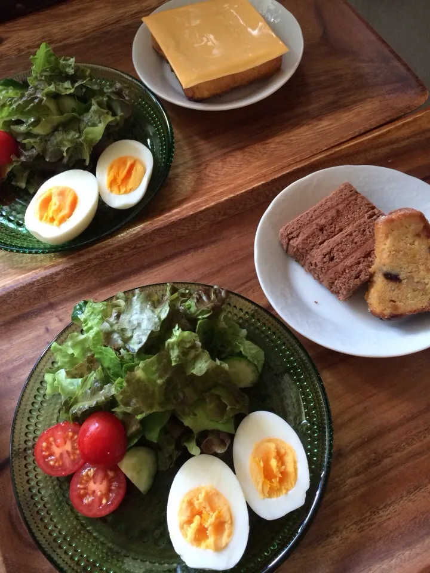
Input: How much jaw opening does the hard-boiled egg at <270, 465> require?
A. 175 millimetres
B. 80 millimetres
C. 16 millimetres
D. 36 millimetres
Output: D
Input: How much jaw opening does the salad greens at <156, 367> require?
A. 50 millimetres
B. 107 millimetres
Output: B
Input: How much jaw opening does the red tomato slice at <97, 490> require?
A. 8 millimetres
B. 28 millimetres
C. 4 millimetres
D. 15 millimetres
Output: B
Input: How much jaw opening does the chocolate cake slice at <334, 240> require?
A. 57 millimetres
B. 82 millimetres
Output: A
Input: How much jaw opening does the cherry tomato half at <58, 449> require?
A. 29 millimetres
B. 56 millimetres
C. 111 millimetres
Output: A
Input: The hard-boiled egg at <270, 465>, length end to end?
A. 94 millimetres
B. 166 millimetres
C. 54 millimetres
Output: C
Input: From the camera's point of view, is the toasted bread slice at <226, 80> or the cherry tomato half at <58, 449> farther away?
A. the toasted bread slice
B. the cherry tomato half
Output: A
